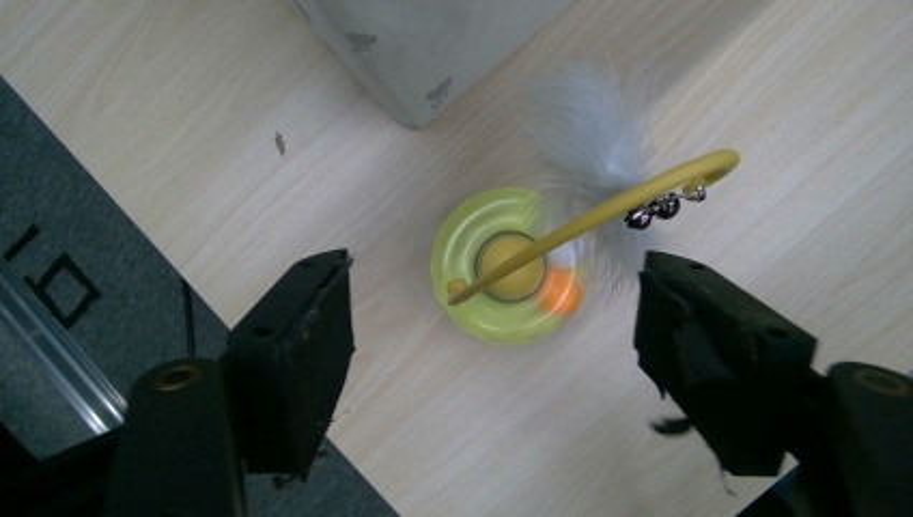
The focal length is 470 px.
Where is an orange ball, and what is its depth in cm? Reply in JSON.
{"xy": [558, 296], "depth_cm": 25.3}
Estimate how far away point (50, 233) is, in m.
0.990
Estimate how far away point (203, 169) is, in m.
0.315
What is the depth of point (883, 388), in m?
0.062
